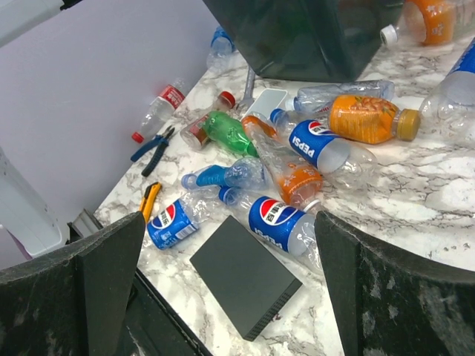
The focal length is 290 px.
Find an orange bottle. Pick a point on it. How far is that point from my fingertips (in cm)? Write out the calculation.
Where the fingertips would meet: pixel (228, 218), depth ≈ 14.9 cm
Orange bottle: pixel (361, 119), depth ≈ 40.7 cm
Ahead = object depth - fingertip depth = 40.7 - 14.9 = 25.8 cm
Right of the fingertips ≈ 17.7 cm
Down from the fingertips ≈ -10.5 cm
Distance = √(ahead² + right² + down²) = √(25.8² + 17.7² + (-10.5)²) = 33.0 cm
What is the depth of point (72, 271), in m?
0.087
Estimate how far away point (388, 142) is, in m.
0.423
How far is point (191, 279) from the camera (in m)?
0.477
